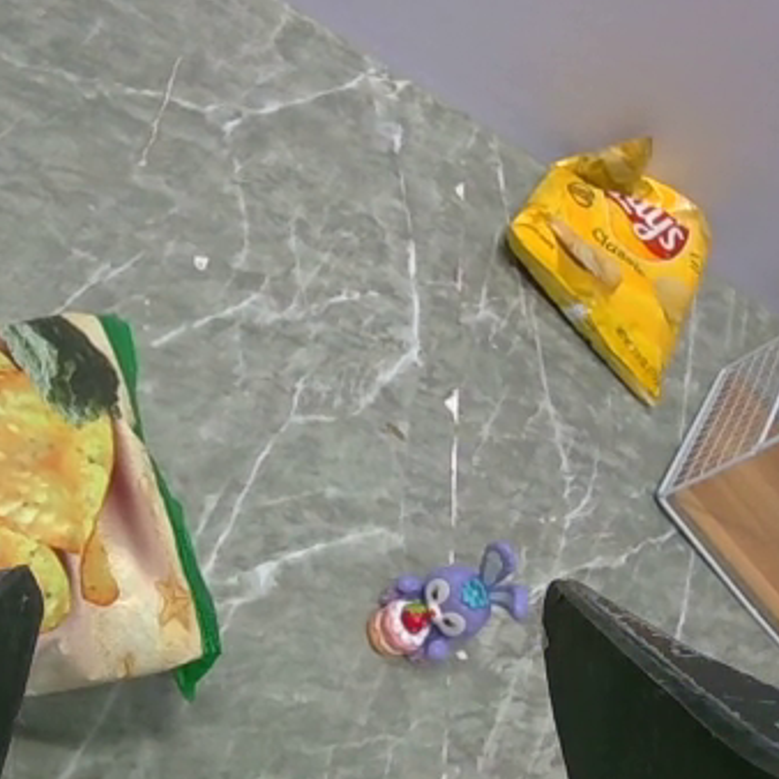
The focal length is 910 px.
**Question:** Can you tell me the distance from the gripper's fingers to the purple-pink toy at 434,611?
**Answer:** About 11.8 inches

